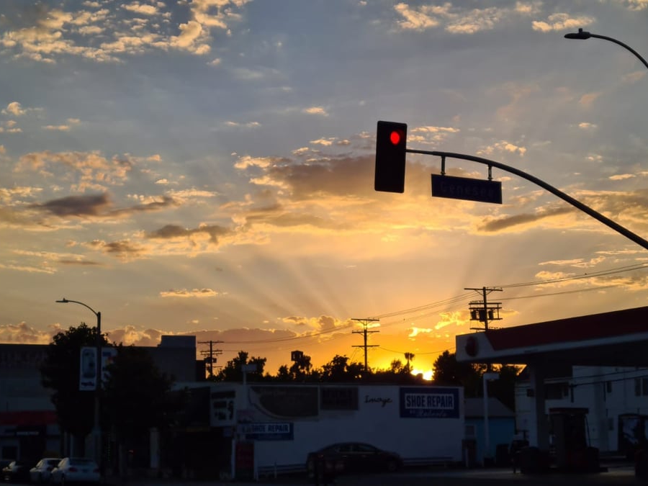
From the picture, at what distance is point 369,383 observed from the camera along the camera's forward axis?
60.1m

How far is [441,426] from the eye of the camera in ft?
201

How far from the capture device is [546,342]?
4332cm

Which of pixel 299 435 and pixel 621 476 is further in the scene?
pixel 299 435

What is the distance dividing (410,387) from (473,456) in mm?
7002

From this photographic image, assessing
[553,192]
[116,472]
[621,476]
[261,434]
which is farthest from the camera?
[116,472]

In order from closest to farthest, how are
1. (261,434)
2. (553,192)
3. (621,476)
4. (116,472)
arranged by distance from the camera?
(553,192) < (621,476) < (261,434) < (116,472)

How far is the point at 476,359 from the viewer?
4793cm

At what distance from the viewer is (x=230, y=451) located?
5404 centimetres

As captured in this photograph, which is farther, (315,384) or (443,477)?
(315,384)

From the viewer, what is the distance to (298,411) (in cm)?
5604

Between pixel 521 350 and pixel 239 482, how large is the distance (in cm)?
1712

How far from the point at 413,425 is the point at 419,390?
7.54 ft

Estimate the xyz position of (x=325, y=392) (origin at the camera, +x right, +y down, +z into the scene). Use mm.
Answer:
(68, 9271, 57289)

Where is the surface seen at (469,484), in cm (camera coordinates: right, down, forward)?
(611, 1011, 3868)

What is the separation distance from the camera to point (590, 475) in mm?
42132

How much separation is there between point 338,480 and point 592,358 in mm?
15688

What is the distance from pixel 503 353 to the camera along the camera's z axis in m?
46.0

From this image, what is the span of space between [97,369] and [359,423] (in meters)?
16.5

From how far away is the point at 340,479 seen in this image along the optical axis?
4584 cm

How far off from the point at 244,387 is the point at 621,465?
22120 mm

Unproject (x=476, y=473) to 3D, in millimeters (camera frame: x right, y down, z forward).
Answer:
(8295, 12551, 50266)

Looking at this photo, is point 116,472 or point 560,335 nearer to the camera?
point 560,335
